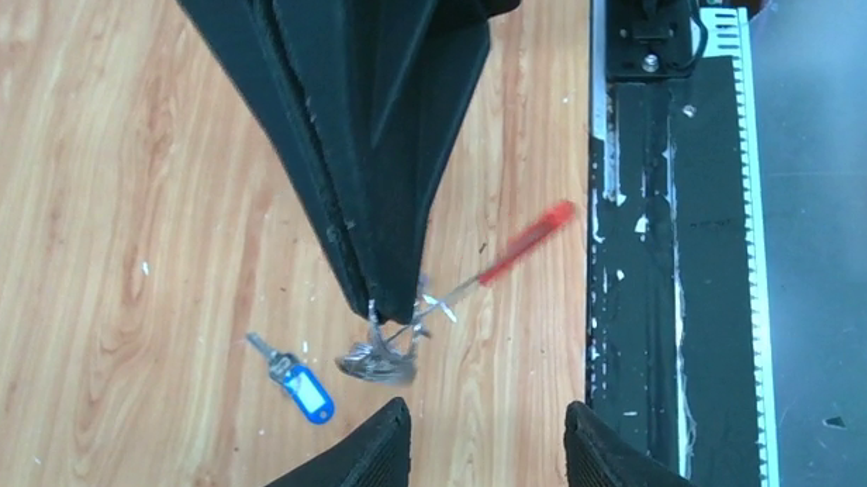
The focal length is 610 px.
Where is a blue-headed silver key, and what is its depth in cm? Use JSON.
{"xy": [293, 376], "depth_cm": 45.2}
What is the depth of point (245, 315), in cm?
47.2
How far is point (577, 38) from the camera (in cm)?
51.3
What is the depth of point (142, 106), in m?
0.525
